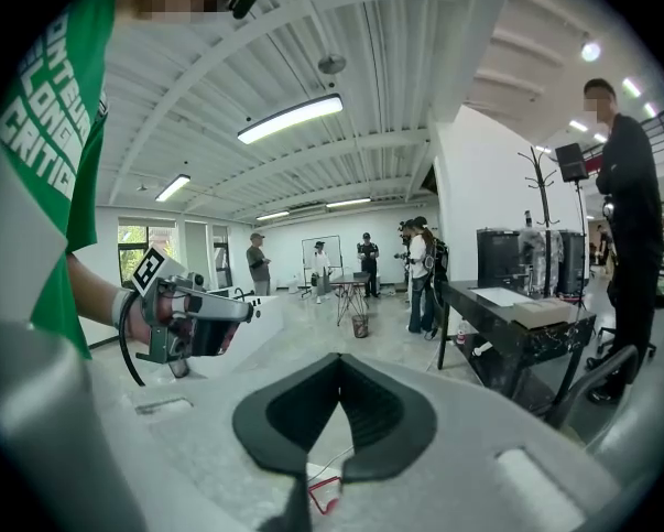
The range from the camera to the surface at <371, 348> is 1.8 meters.
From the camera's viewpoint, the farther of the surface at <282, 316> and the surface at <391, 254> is the surface at <391, 254>.
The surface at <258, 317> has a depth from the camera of 2.1 meters.
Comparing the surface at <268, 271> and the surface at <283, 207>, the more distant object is the surface at <283, 207>.
